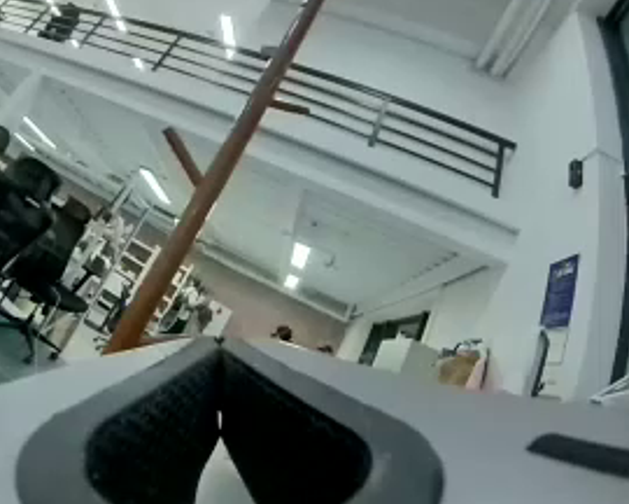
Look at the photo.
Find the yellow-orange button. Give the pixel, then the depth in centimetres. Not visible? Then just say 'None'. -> None
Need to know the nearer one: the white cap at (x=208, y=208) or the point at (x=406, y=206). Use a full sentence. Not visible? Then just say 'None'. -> None
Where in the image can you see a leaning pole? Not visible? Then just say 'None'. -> (x=227, y=157)
